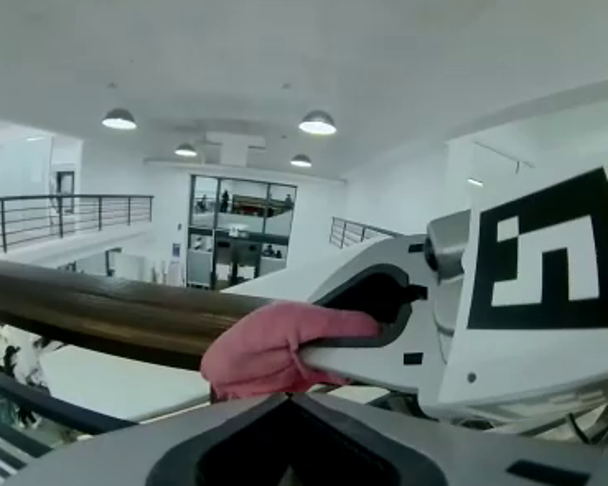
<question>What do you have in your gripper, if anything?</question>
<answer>I'm holding a pink cloth.</answer>
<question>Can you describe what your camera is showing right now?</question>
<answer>A white gripper with a black-and-white marker holds a pink cloth against a brown wooden handrail, high up in a bright white building with railings, hanging lamps and a large window.</answer>
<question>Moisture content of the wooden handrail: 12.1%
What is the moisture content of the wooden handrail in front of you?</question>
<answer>The wooden handrail's moisture content is 12.1%.</answer>
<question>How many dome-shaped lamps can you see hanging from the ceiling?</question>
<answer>I can see four dome-shaped lamps.</answer>
<question>Give the depth of the cloth seen at (272, 351) relative to the camera.</question>
<answer>0.18 m.</answer>
<question>depth of the spot at (437, 135)</question>
<answer>2.70 m.</answer>
